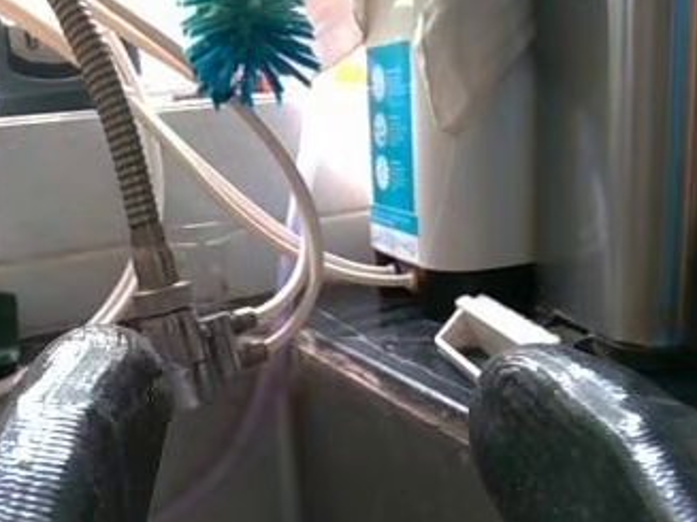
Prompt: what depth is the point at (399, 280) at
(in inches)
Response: 19.1 in

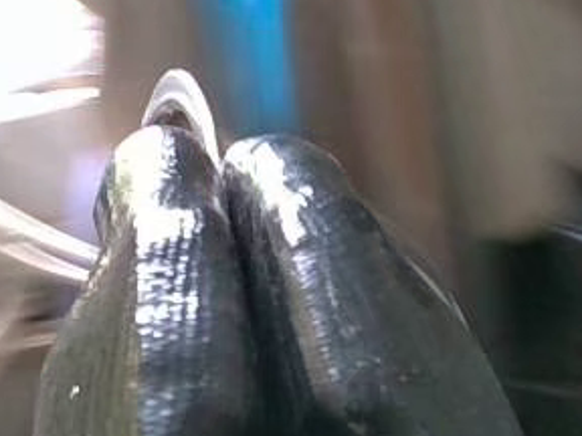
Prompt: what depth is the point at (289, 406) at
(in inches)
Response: 2.4 in

